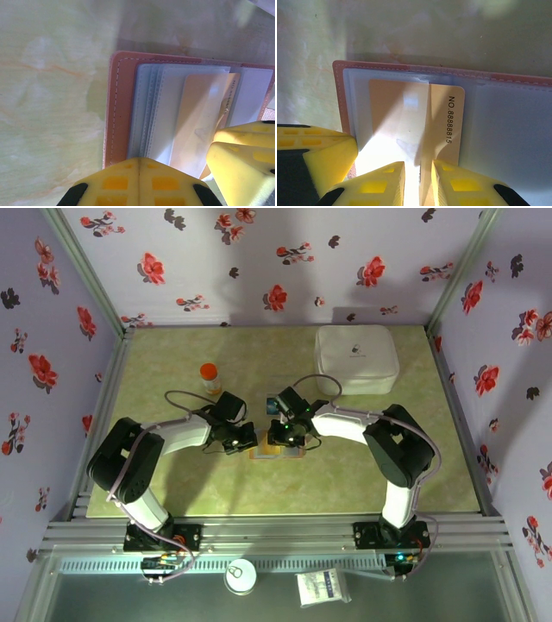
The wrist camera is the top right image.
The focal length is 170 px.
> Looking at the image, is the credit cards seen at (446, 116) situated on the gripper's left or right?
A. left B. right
B.
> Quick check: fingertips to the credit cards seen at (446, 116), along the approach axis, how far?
0.9 cm
